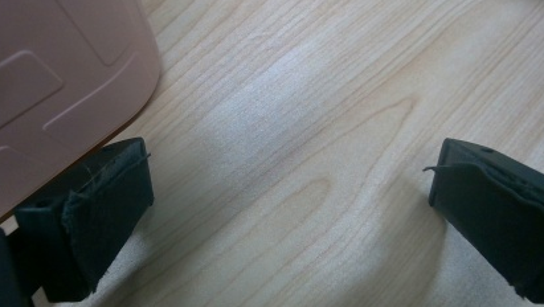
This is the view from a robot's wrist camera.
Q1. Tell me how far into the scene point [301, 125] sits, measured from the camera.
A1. About 0.107 m.

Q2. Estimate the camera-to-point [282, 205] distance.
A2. About 0.095 m.

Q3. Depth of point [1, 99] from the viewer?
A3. About 0.065 m.

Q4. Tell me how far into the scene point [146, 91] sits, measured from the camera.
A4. About 0.103 m.

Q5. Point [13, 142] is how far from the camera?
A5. About 0.074 m.

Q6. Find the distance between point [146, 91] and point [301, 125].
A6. About 0.058 m.

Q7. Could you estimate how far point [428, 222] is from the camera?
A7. About 0.094 m.

